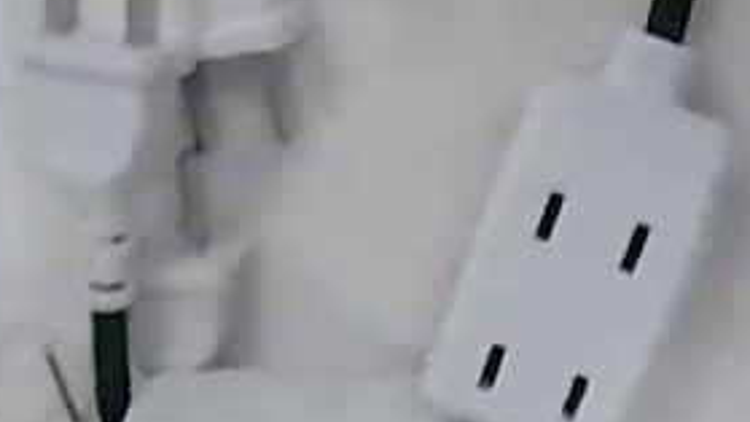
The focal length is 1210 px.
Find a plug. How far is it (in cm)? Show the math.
Pixel: (590, 240)
Edge pixels: (490, 201), (688, 279)
Apparent size = √((688 - 490)² + (279 - 201)²) = 213 px
Real size ≈ 3.1 cm
Distance from the camera = focal length × real size / apparent size = 1210 × 3.1 / 213 = 17.6 cm
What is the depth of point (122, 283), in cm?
20.4
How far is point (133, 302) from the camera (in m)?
0.208
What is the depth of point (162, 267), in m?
0.207
